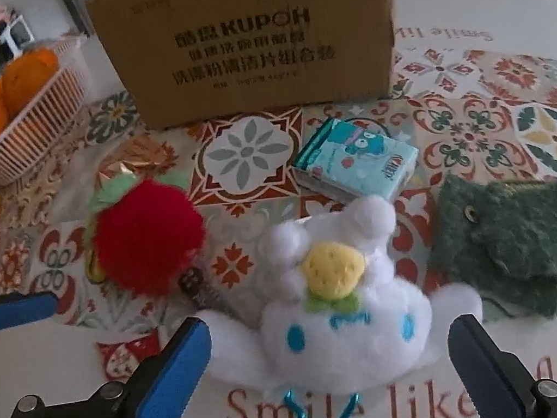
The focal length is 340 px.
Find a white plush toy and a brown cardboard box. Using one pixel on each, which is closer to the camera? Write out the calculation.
White plush toy: at (343, 325), depth ≈ 13.8 cm
Brown cardboard box: at (276, 13), depth ≈ 19.8 cm
Comparison: 13.8 < 19.8
Closer to the camera: white plush toy
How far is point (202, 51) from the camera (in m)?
0.219
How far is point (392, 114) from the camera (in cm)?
27.1
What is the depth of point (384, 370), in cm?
14.1
